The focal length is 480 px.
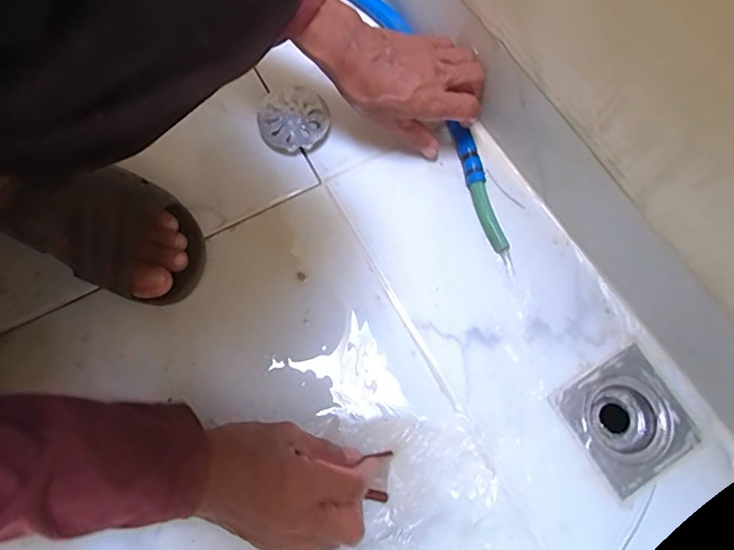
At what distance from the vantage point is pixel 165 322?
0.440 metres

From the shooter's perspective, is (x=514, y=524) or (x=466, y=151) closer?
(x=514, y=524)

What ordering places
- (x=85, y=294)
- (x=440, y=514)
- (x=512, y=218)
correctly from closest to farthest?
(x=440, y=514) < (x=85, y=294) < (x=512, y=218)

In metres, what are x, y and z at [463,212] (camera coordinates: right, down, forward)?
(0.097, -0.063, 0.485)

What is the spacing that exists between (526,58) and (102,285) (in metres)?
0.413

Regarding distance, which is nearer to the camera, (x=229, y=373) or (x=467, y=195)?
(x=229, y=373)

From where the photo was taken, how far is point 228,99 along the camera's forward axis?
498 mm

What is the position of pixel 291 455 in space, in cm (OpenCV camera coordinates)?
(-5.3, 12.8, 34.4)

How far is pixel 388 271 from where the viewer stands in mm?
463

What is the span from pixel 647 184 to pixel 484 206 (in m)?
0.144

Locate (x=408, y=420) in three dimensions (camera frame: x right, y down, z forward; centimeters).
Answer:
(3.6, 12.6, 41.9)

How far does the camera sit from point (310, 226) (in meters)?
0.473

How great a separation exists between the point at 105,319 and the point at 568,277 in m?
0.429

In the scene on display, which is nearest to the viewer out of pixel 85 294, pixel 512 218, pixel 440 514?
pixel 440 514

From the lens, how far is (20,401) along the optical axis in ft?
1.016

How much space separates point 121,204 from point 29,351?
6.03 inches

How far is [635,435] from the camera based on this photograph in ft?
1.445

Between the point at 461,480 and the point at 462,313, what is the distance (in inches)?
5.67

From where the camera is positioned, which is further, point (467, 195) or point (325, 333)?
point (467, 195)

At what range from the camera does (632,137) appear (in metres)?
0.364

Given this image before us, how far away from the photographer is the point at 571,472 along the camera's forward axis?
1.353 ft

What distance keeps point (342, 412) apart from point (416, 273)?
0.477 feet

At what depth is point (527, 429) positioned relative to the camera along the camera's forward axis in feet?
1.385
